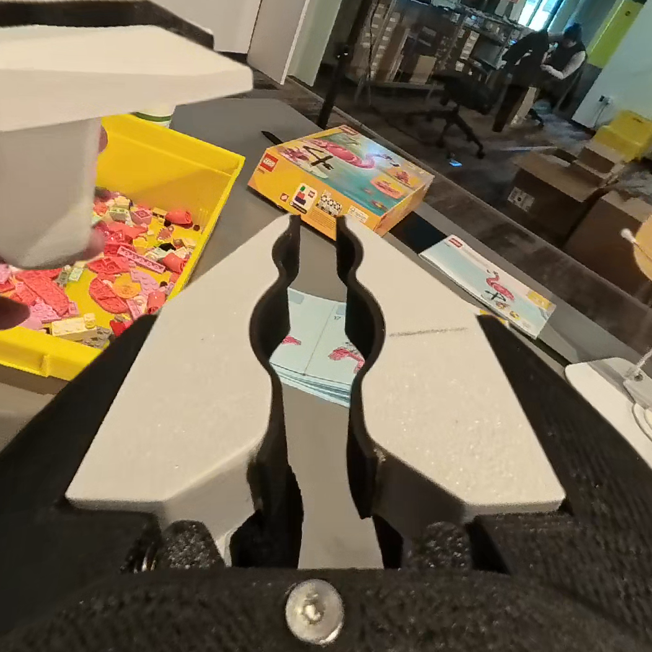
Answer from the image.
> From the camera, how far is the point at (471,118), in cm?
~446.1 centimeters
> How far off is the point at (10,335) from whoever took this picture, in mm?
~333 millimeters
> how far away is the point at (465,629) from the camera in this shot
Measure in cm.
~5.3 centimeters
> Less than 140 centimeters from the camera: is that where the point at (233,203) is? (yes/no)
Yes
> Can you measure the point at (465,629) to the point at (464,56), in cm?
~536.2 centimeters
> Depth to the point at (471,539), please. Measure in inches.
~2.6 inches
